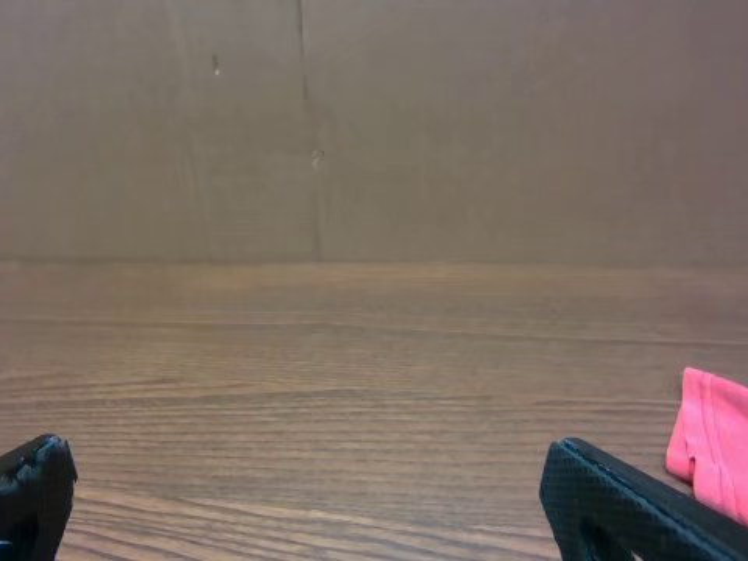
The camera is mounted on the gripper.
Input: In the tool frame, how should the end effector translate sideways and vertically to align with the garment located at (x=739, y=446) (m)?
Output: 0.272 metres right, then 0.157 metres down
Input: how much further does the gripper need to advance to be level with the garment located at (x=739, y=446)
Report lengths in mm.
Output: 174 millimetres
